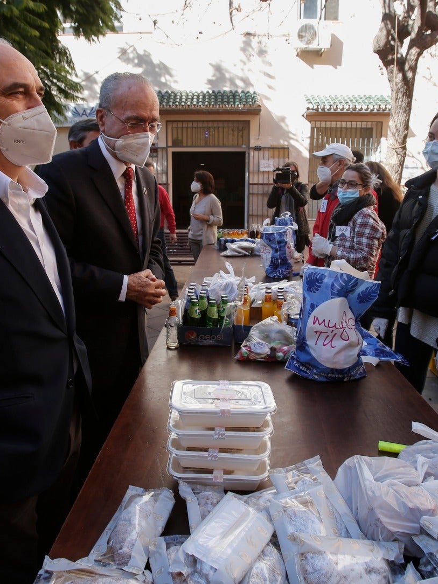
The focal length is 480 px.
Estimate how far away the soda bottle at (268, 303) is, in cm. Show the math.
Opposite edges: (268, 287), (268, 317)
True size across the line of sight ≈ 16.4 cm
Size in the image = 317 - 287 = 30 px
Depth = focal length × true size / size in the image = 480 × 16.4 / 30 = 262.4 cm
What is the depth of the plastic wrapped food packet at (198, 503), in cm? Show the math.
Opposite edges: (191, 484), (191, 533)
True size across the line of sight ≈ 11.7 cm
Size in the image = 533 - 484 = 49 px
Depth = focal length × true size / size in the image = 480 × 11.7 / 49 = 114.6 cm
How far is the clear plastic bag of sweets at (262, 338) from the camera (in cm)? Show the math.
Opposite edges: (241, 344), (295, 344)
True size across the line of sight ≈ 24.5 cm
Size in the image = 295 - 241 = 54 px
Depth = focal length × true size / size in the image = 480 × 24.5 / 54 = 217.8 cm
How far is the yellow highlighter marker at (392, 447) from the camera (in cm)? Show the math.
Opposite edges: (377, 443), (405, 448)
True size across the line of sight ≈ 8.1 cm
Size in the image = √((405 - 377)² + (448 - 443)²) = 28 px
Depth = focal length × true size / size in the image = 480 × 8.1 / 28 = 138.9 cm
